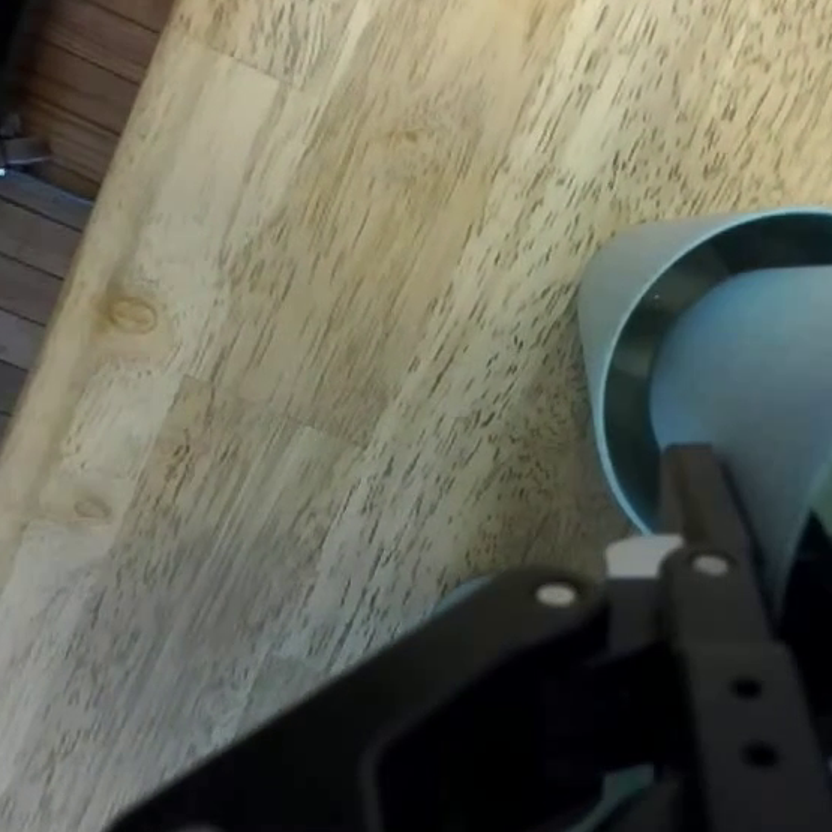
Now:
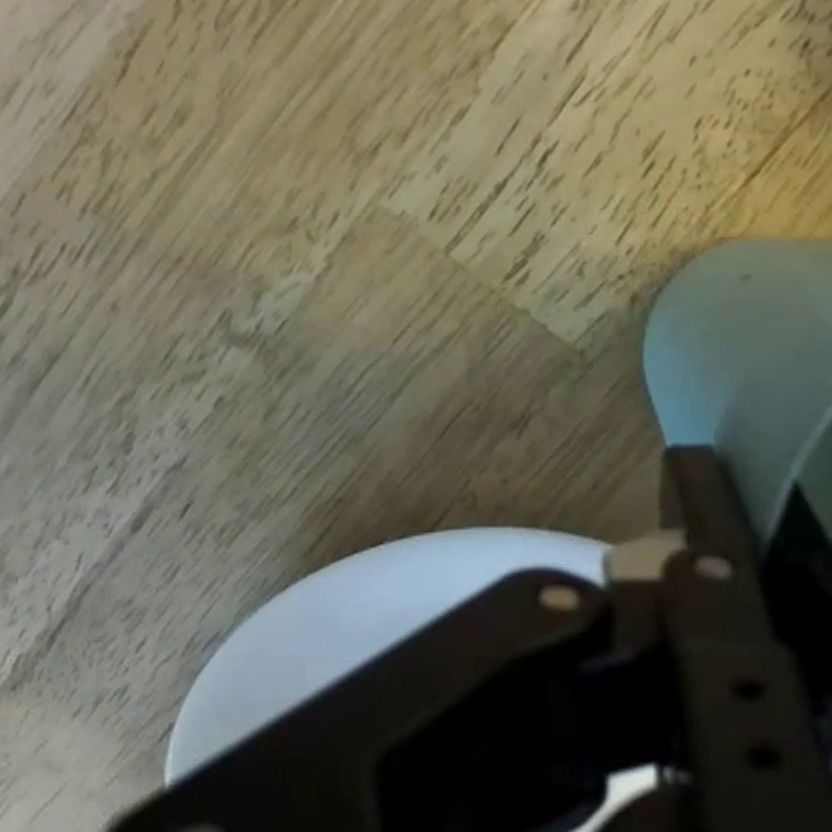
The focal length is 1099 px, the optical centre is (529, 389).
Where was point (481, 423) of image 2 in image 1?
hidden
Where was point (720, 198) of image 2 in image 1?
hidden
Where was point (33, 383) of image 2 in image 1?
[79, 817]
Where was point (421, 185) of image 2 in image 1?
[299, 634]
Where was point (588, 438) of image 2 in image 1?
hidden
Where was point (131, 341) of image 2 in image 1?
[136, 775]
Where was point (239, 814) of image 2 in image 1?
on the gripper
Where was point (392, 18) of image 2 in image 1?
[252, 544]
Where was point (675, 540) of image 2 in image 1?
on the gripper
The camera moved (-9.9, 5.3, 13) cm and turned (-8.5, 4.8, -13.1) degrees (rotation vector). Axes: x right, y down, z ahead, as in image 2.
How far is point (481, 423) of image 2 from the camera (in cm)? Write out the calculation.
In image 1: hidden, so can't triangulate
Estimated depth: about 28.6 cm
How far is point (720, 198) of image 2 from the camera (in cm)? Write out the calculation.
In image 1: hidden, so can't triangulate
Estimated depth: about 26.7 cm
